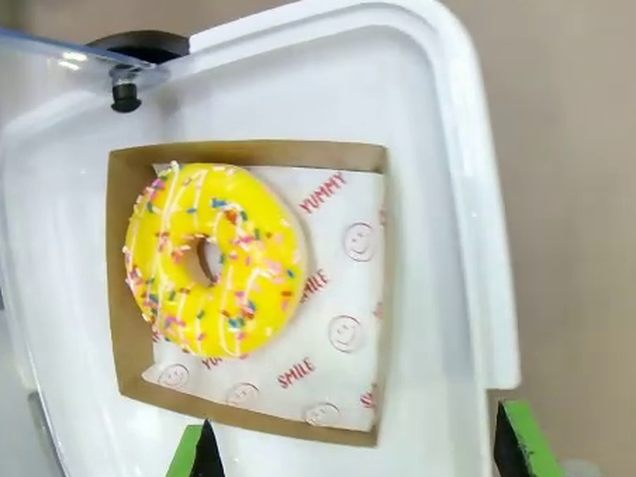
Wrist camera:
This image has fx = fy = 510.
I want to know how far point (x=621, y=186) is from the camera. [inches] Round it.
8 inches.
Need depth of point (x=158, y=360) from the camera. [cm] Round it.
27 centimeters.
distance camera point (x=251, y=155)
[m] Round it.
0.23 meters.
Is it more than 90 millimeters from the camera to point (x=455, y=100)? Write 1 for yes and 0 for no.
1
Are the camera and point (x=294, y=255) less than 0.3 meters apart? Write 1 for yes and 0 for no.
1
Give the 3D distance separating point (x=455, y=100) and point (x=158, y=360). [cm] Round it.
21 centimeters.
